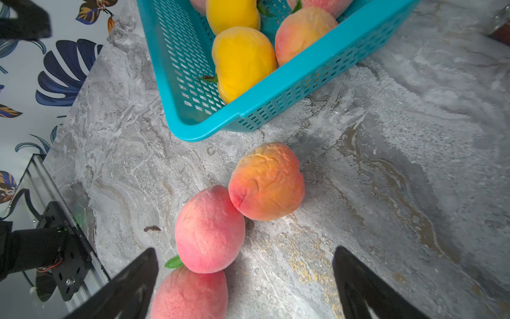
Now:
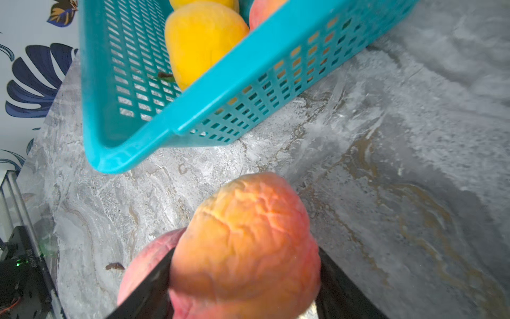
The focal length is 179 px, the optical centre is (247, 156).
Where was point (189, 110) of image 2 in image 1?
[249, 103]
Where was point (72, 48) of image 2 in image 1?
[96, 44]
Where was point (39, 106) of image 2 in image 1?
[64, 96]
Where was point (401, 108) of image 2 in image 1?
[378, 108]
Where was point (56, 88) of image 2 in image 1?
[80, 80]
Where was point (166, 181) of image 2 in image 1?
[197, 160]
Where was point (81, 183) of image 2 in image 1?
[114, 163]
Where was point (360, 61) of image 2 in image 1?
[351, 73]
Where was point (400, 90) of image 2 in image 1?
[377, 96]
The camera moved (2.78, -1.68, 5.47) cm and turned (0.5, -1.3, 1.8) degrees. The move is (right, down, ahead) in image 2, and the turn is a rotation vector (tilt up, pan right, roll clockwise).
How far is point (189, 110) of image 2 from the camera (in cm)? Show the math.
Match in image 1: (249, 103)
Lens distortion: small
With the camera's turn undone = (249, 103) rotated by (-0.5, 1.3, -1.8) degrees = (251, 105)
Parallax in x = 251 − 189 = 62 px
Pixels from centre = 251 − 247 = 4 px
Depth = (focal length × move right − pixels from centre × move ahead) ÷ parallax = (179 × 2.78 − 4 × 5.47) ÷ 62 = (497.62 − 21.88) ÷ 62 = 475.74 ÷ 62 = 7.7 cm
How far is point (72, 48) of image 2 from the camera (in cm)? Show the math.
Match in image 1: (96, 44)
Lens distortion: small, but non-square pixels can throw off triangulation
Depth by eye ≈ 46.3 cm
